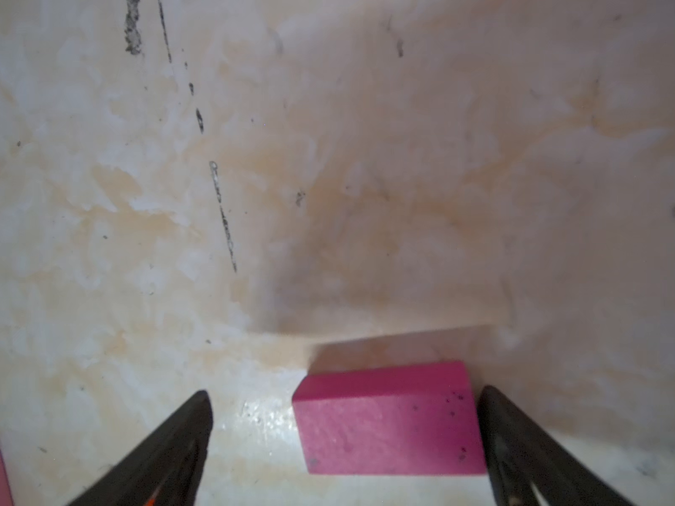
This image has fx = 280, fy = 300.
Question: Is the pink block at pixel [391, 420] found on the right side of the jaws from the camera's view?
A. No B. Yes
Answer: B.

